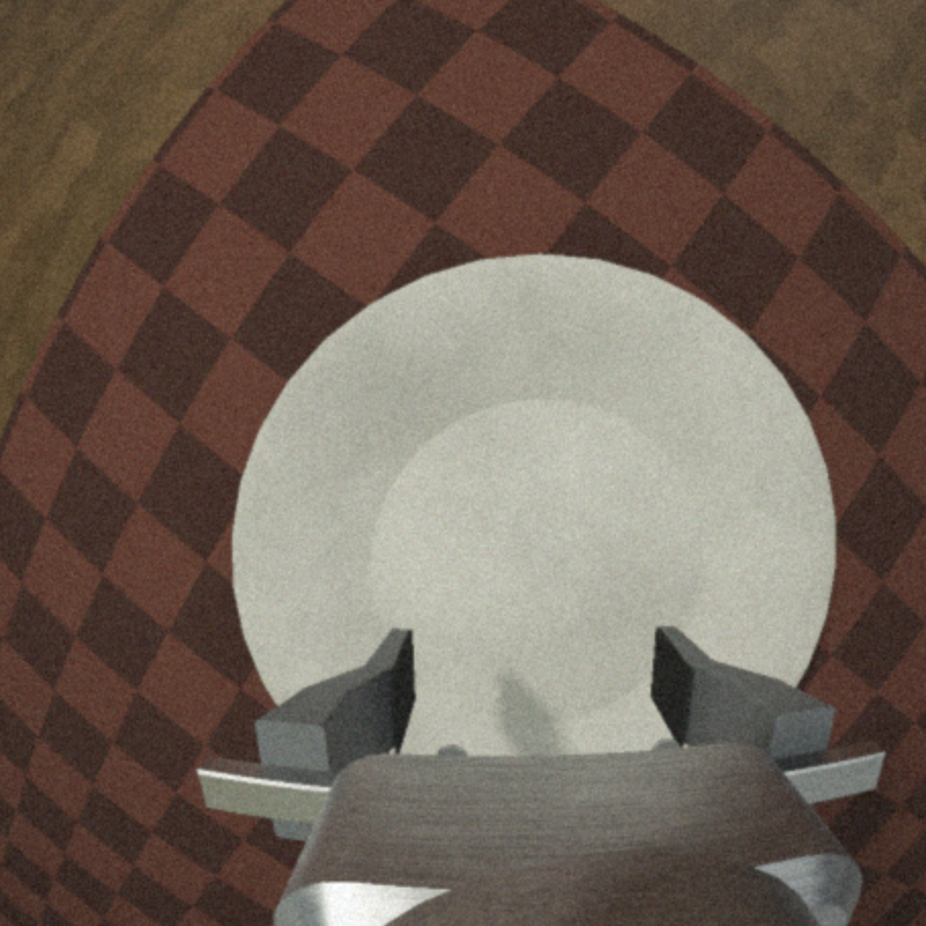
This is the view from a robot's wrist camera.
Operator: In the end effector's frame, what displacement reaches the spot at (45, 659)?
Robot: 21.7 cm to the left / 4.0 cm down / 5.5 cm forward
Operator: What's the distance from the claw tips to the plate located at (533, 504)?
Robot: 6.2 cm
